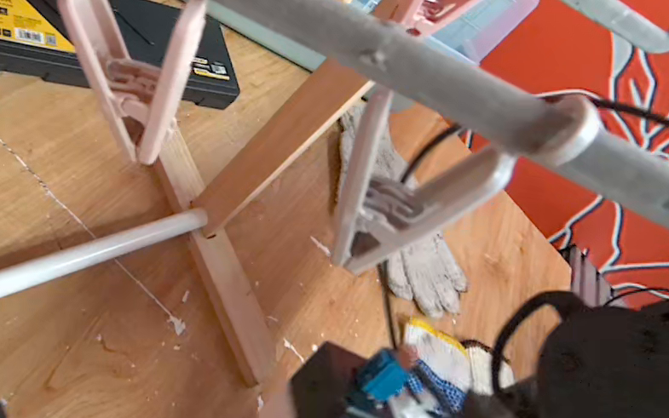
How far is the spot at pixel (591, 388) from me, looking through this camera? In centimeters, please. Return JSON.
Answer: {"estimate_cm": 24.3}
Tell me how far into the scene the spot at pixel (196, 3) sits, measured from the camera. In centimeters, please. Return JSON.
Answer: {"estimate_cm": 11.4}
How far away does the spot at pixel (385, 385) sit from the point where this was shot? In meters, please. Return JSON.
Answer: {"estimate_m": 0.262}
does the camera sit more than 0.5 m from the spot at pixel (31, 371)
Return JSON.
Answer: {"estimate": false}
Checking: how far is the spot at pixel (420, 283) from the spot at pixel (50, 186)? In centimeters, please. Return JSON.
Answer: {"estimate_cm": 37.0}
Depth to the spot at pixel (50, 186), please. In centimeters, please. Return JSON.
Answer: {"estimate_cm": 36.3}
